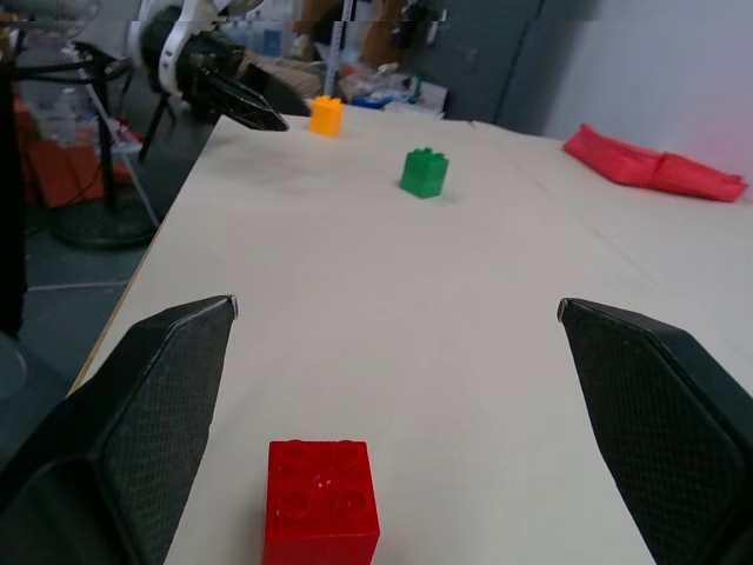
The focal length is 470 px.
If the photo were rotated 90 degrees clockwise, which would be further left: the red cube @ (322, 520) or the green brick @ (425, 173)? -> the red cube
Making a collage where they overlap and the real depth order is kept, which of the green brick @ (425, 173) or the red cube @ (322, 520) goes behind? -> the green brick
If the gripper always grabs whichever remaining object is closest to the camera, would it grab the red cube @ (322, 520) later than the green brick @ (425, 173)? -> no
